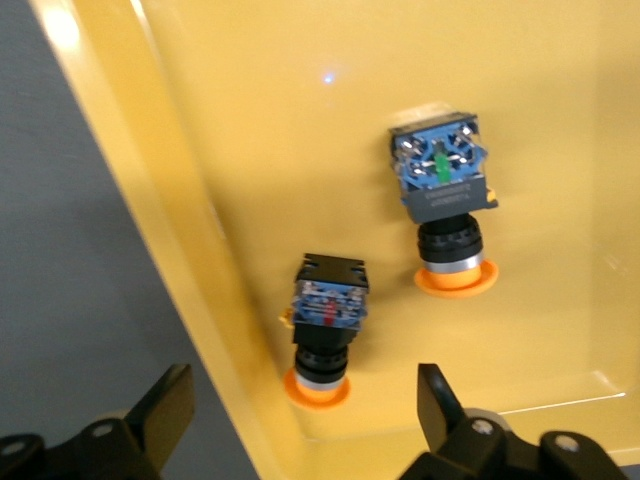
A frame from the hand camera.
Based on this wrist cam shot, is the yellow tray @ <238, 114> left of where the TCP is now? (Y/N)
Answer: Y
Quick one: in the hand's frame, is the yellow tray @ <238, 114> up or down from the tool line, and how far?
Answer: 11.6 cm up
i need the depth for the yellow tray @ <238, 114>
Answer: 17.8 cm
